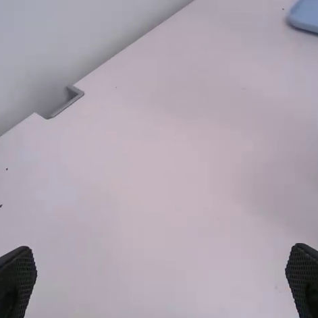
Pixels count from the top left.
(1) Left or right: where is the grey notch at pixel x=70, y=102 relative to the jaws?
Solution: Left
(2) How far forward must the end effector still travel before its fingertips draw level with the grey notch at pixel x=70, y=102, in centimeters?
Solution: 29.5 cm
